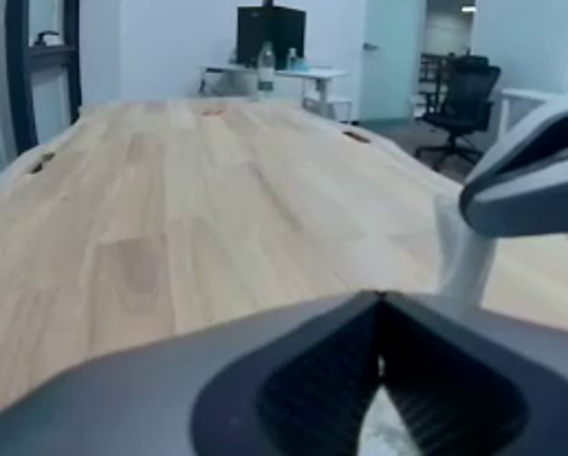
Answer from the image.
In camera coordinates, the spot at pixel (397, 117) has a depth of 402.7 cm.
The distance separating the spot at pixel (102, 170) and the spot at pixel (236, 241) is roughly 34.1 cm.
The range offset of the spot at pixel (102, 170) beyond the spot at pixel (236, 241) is 18.7 cm.
